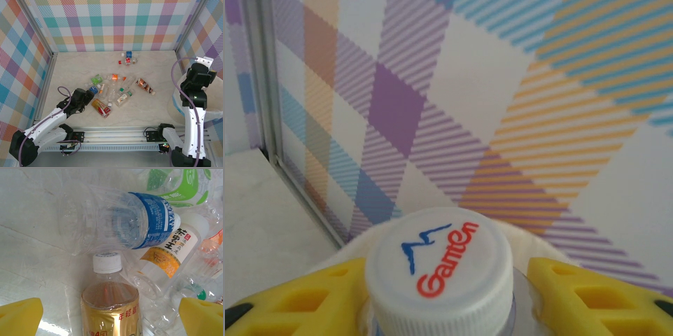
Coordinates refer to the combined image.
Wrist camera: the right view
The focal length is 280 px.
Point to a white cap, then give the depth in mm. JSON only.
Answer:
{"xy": [435, 259], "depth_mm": 71}

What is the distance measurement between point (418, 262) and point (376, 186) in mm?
365

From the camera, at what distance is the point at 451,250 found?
7.3cm

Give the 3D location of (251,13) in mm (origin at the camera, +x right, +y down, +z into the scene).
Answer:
(-314, -253, 442)

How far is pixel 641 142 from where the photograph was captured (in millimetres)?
179

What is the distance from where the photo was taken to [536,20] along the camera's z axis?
19.7 cm

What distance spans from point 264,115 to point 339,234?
0.963ft

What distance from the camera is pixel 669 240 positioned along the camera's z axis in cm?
18.7

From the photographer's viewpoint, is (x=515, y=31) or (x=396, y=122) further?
(x=396, y=122)

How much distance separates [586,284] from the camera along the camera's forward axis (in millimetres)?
70

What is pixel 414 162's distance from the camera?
34.1 centimetres

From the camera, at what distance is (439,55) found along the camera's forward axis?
26.3 centimetres

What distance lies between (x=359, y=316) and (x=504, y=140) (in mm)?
197

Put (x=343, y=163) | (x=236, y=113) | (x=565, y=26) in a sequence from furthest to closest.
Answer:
(x=236, y=113) > (x=343, y=163) > (x=565, y=26)

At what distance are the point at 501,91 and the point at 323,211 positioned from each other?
502 millimetres

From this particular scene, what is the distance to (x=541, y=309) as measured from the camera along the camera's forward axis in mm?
81

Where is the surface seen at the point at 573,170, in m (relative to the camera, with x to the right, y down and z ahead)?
(0.100, 0.001, 0.215)

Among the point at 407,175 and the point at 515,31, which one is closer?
the point at 515,31
